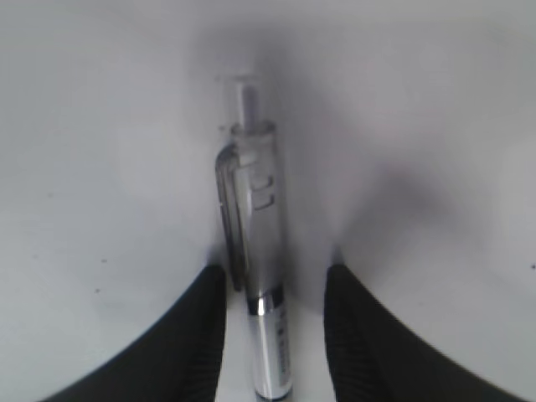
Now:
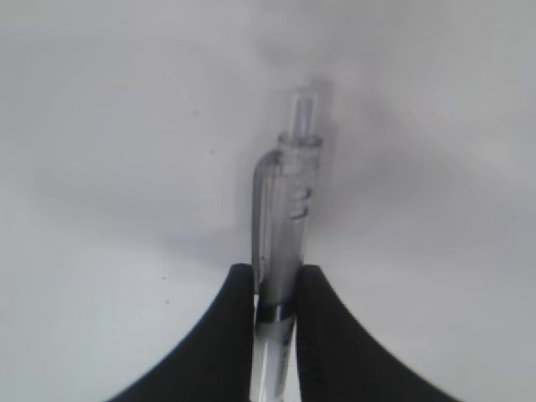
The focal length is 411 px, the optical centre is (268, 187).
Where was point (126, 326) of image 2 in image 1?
[22, 306]
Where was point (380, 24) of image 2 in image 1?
[436, 38]
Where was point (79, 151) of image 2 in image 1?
[40, 71]
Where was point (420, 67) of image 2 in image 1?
[457, 95]
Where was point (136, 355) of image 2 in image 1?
[22, 345]
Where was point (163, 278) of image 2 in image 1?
[93, 257]
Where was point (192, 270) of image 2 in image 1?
[132, 255]
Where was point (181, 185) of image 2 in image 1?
[157, 150]
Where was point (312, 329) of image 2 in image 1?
on the gripper
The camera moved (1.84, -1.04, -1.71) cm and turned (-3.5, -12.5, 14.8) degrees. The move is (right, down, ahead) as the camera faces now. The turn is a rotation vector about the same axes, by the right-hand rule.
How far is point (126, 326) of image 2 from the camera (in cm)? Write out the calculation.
Same point in image 1: (22, 306)
Lens distortion: small
Corrected for the turn = (22, 306) rotated by (3.5, 12.5, -14.8) degrees = (164, 312)
Shift in x = 164 − 126 = 38 px
Pixels from centre = 164 − 268 = -104 px
Depth = (focal length × move right − pixels from centre × move ahead) / shift = (411 × 1.84 − (-104) × (-1.71)) / 38 = (756.24 − 177.84) / 38 = 578.4 / 38 = 15.2 cm
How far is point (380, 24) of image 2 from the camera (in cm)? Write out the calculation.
Same point in image 1: (436, 38)
Lens distortion: small
Corrected for the turn = (436, 38) rotated by (3.5, 12.5, -14.8) degrees = (502, -67)
Shift in x = 502 − 380 = 122 px
Pixels from centre = 502 − 268 = 234 px
Depth = (focal length × move right − pixels from centre × move ahead) / shift = (411 × 1.84 − 234 × (-1.71)) / 122 = (756.24 − (-400.14)) / 122 = 1156.38 / 122 = 9.5 cm
